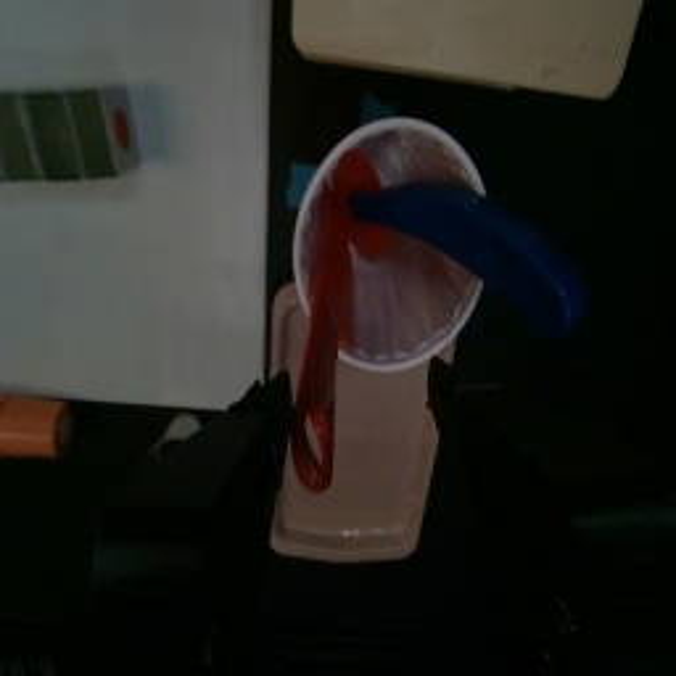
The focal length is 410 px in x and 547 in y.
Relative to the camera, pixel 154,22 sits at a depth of 9.9 in.
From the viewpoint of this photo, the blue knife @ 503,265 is 7.3 in away.
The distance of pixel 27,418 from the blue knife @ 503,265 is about 13.7 in.
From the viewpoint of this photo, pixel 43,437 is 12.4 in away.
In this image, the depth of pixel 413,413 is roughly 14.4 in.
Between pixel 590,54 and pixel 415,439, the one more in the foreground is pixel 590,54.
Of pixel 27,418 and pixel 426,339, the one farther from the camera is pixel 27,418.
